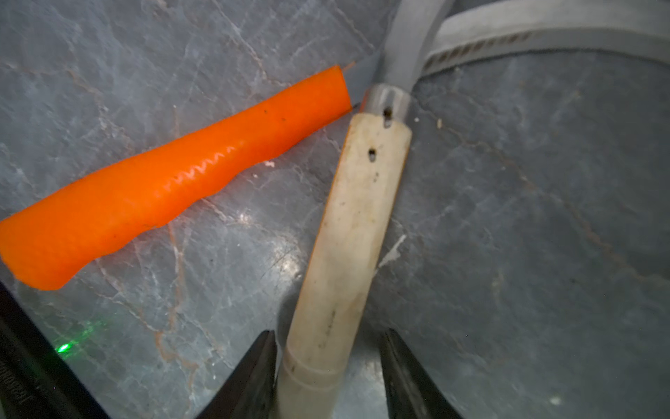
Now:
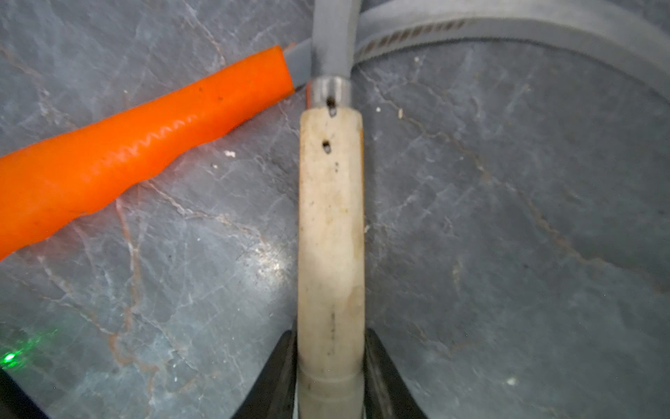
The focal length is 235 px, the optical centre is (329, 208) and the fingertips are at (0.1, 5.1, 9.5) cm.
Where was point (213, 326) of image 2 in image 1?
[250, 328]
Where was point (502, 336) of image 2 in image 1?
[546, 352]
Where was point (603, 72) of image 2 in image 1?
[664, 77]
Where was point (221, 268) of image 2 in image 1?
[259, 273]
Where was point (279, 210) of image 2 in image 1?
[316, 218]
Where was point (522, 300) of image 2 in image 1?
[569, 316]
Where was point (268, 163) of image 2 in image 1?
[306, 173]
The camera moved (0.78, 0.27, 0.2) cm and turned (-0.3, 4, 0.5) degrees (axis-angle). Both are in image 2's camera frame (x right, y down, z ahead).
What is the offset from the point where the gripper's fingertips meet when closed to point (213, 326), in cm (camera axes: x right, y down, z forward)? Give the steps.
Same point in image 1: (250, 328)
Lens distortion: small
Without the rotation = (250, 328) rotated by (0.3, -4, -0.5) degrees = (233, 330)
Parallax in x = 233 - 213 = 20 px
Pixels from centre = 233 - 329 = -96 px
Depth = (focal length * move right - pixels from centre * move ahead) / parallax = (235 * 0.78 - (-96) * 0.2) / 20 = (183.3 - (-19.2)) / 20 = 202.5 / 20 = 10.1 cm
Right of the camera ≈ -5.0 cm
Down from the camera ≈ 4.7 cm
From the fingertips = (right, down, depth) - fingertips = (-5.0, 4.7, 10.1) - (0.1, 5.1, 9.5) = (-5.1, -0.4, 0.6) cm
Between the fingers? no
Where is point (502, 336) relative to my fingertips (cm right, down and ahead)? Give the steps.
Same point in image 1: (546, 352)
Lens distortion: small
Without the rotation = (546, 352) rotated by (0.3, -4, -0.5) degrees = (518, 340)
Parallax in x = 518 - 502 = 16 px
Pixels from centre = 518 - 329 = 189 px
Depth = (focal length * move right - pixels from centre * move ahead) / parallax = (235 * 0.78 - 189 * 0.2) / 16 = (183.3 - 37.8) / 16 = 145.5 / 16 = 9.1 cm
Right of the camera ≈ 6.7 cm
Down from the camera ≈ 4.6 cm
From the fingertips = (right, down, depth) - fingertips = (6.7, 4.6, 9.1) - (0.1, 5.1, 9.5) = (6.6, -0.5, -0.4) cm
Between the fingers? no
